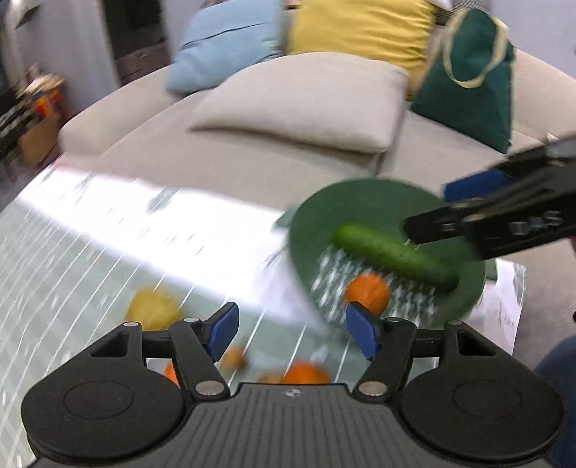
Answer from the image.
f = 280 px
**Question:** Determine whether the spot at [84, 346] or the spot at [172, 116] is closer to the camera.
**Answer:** The spot at [84, 346]

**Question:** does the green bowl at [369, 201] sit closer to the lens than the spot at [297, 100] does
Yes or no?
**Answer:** Yes

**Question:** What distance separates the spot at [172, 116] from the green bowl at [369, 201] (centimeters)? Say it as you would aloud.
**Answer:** Sixty-four centimetres

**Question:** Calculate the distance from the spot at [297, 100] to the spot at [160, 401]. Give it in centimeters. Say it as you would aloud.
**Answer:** Fifty-one centimetres

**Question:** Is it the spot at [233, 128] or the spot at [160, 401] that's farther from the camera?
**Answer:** The spot at [233, 128]

